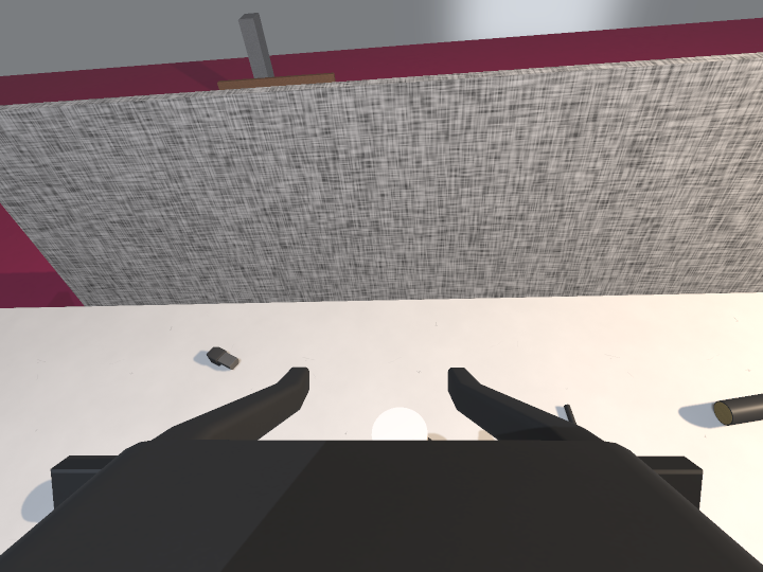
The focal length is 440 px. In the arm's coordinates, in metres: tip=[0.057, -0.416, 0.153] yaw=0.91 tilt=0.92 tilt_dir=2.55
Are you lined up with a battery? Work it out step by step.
Battery: pixel (740, 410)
Spot straight below the gripper: (397, 500)
Gap right in the picture ≈ 0.286 m
Gap up in the picture ≈ 0.098 m
Picture right, in the arm's axes = (cos(yaw), sin(yaw)) = (cos(0.91), sin(0.91)) = (0.614, 0.790)
Picture up, in the arm's axes = (-sin(yaw), cos(yaw)) = (-0.790, 0.614)
Move = gap right × picture right + gap up × picture up = 0.286 × (0.614, 0.790) + 0.098 × (-0.790, 0.614) = (0.098, 0.286) m
Target = tip + move = (0.057, -0.416) + (0.098, 0.286) = (0.155, -0.130) m
Distance to move = √(0.098² + 0.286²) = 0.302 m
Lined up (within 0.02 m)? 0.302 ≥ 0.02, so no
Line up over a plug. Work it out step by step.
Plug: pixel (222, 358)
Spot straight below the gripper: (397, 500)
Gap right in the picture ≈ -0.188 m
Gap up in the picture ≈ 0.191 m
Picture right, in the arm's axes = (cos(yaw), sin(yaw)) = (cos(0.91), sin(0.91)) = (0.614, 0.790)
Picture up, in the arm's axes = (-sin(yaw), cos(yaw)) = (-0.790, 0.614)
Move = gap right × picture right + gap up × picture up = -0.188 × (0.614, 0.790) + 0.191 × (-0.790, 0.614) = (-0.266, -0.031) m
Target = tip + move = (0.057, -0.416) + (-0.266, -0.031) = (-0.209, -0.447) m
Distance to move = √((-0.266)² + (-0.031)²) = 0.268 m
Lined up to begin with (within 0.02 m)? 0.268 ≥ 0.02, so no
